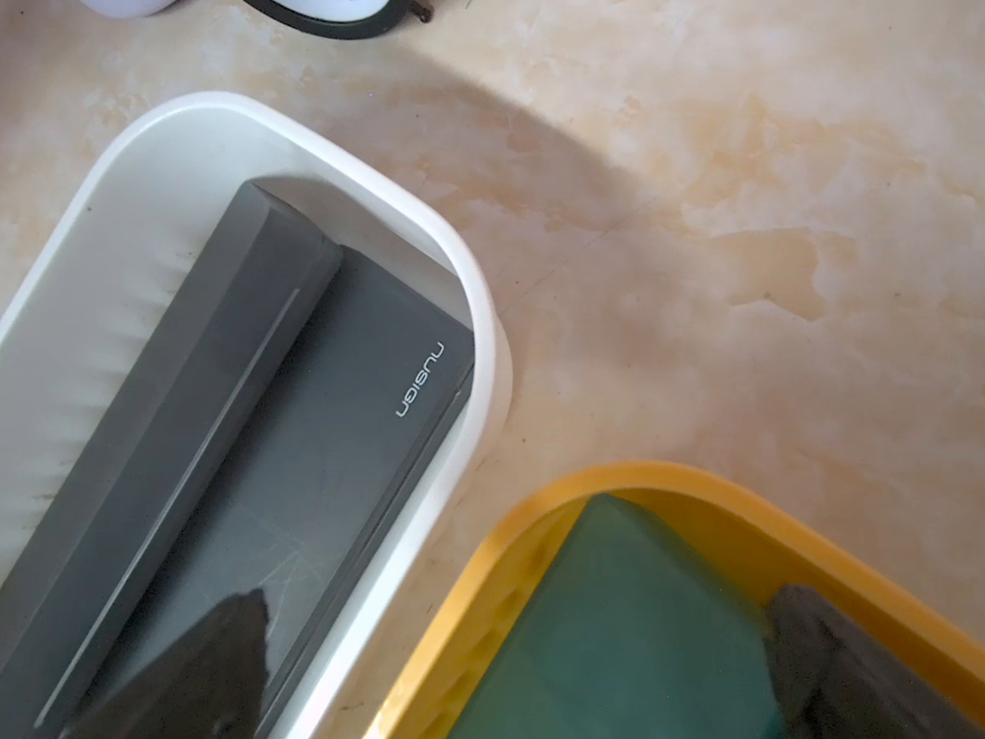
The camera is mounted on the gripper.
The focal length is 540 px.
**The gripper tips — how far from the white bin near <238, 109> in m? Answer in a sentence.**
The straight-line distance between the gripper tips and the white bin near <238, 109> is 0.166 metres.

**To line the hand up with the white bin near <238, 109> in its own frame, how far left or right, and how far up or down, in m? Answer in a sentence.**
To line the gripper up with the white bin near <238, 109> in its own frame, it should move 0.090 metres to the left and 0.070 metres up.

